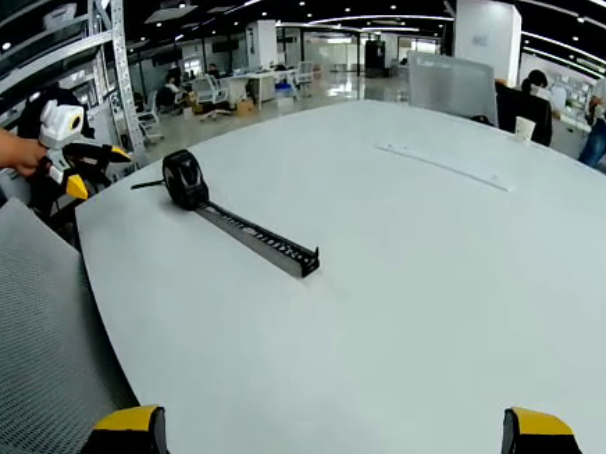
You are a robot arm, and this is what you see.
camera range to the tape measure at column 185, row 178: 421 millimetres
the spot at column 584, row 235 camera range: 287 millimetres
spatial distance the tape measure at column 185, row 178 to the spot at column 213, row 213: 78 millimetres
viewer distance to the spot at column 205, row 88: 4216 millimetres
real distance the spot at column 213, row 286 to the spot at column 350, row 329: 144 millimetres
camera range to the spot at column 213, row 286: 283 millimetres
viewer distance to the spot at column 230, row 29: 4870 millimetres
